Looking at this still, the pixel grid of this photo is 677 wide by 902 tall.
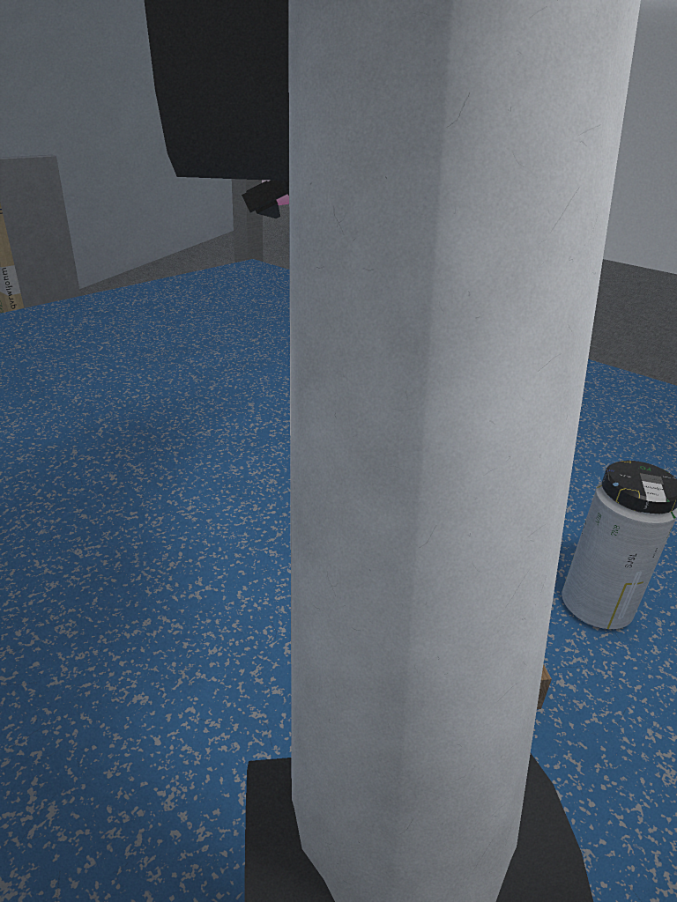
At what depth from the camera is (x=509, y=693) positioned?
16.4 cm

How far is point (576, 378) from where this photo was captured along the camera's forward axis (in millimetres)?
148

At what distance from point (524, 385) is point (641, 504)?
381mm

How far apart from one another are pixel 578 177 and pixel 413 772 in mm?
151

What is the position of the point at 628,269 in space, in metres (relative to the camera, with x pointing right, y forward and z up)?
(2.044, 4.285, 1.281)

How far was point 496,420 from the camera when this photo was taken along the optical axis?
0.135 metres

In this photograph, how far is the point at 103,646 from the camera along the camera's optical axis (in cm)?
49.1

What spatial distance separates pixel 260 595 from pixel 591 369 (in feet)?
2.444

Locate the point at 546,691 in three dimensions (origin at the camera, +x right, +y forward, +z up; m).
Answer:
(0.153, 0.450, -0.178)

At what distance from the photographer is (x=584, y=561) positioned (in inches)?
20.25

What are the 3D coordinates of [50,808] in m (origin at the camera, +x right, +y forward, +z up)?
(-0.181, 0.383, -0.225)

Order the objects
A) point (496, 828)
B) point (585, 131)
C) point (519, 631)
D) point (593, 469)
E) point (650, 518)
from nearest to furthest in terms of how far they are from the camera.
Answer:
point (585, 131), point (519, 631), point (496, 828), point (650, 518), point (593, 469)

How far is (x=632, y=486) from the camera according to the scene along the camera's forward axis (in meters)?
0.470

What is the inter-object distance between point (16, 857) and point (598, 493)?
0.470 metres

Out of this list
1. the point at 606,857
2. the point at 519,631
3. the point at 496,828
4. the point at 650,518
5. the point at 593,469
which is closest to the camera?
the point at 519,631

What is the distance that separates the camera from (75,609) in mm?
522

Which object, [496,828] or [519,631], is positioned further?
[496,828]

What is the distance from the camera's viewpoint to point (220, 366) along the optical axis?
37.97 inches

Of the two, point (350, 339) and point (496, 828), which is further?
point (496, 828)

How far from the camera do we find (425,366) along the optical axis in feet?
0.429

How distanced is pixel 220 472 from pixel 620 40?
0.628 metres

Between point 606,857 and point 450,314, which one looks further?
point 606,857

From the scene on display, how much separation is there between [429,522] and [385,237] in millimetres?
64
